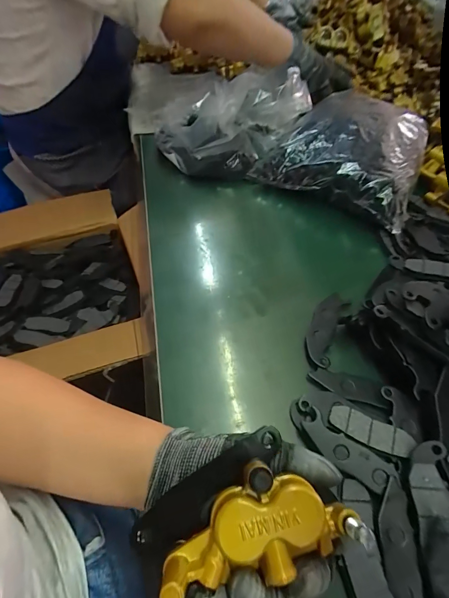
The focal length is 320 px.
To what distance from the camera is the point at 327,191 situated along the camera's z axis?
46.4 centimetres

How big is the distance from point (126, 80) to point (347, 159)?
489 millimetres

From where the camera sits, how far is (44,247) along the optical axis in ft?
1.98

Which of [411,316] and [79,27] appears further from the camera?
[79,27]

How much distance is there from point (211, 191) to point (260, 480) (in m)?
0.45

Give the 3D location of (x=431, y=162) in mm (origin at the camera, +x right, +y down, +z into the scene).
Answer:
(333, -221, 509)

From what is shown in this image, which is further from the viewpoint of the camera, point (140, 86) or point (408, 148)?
point (140, 86)

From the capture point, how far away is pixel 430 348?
28.3cm

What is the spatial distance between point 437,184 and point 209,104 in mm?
365

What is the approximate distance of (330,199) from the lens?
46.9cm

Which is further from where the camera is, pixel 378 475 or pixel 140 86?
pixel 140 86

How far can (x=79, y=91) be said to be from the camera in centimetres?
59.1

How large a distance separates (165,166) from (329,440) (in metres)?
0.49

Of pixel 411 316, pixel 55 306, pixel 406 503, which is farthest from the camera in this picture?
pixel 55 306

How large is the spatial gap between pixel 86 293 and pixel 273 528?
1.598ft

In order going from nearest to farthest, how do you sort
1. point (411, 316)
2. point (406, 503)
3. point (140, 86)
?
point (406, 503), point (411, 316), point (140, 86)

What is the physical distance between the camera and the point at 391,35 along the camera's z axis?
665mm

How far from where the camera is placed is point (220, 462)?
20.9 centimetres

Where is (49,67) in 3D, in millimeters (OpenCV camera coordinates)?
(-290, -384, 524)

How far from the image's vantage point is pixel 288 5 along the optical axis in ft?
2.80

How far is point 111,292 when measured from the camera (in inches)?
22.17

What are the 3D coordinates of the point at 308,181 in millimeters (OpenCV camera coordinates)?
(124, -173, 464)

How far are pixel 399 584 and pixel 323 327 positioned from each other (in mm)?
214
